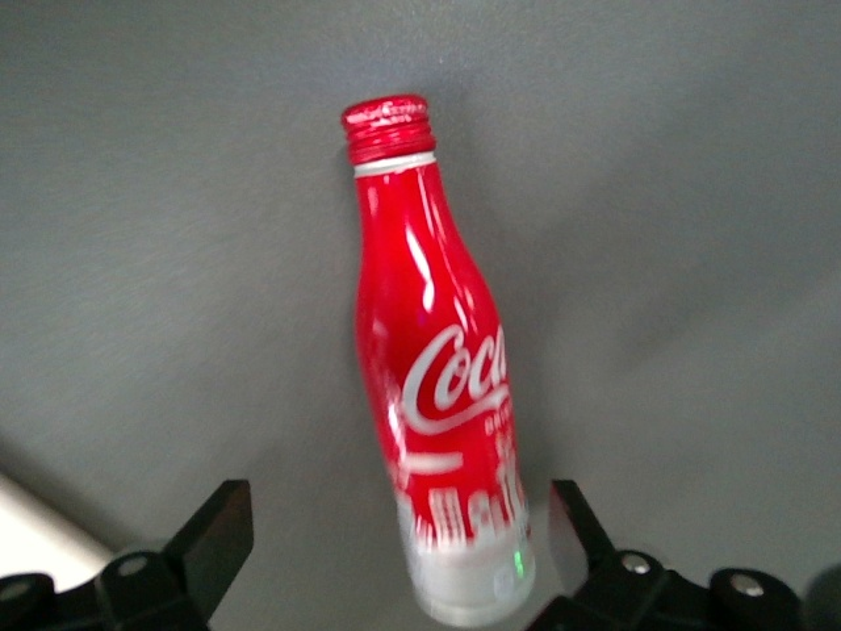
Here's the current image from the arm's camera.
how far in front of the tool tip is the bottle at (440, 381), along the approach 5 mm
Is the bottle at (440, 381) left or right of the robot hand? right
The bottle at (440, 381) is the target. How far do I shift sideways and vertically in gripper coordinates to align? right: 14 mm / up: 33 mm
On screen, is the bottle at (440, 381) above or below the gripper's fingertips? above
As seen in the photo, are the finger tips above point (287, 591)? yes
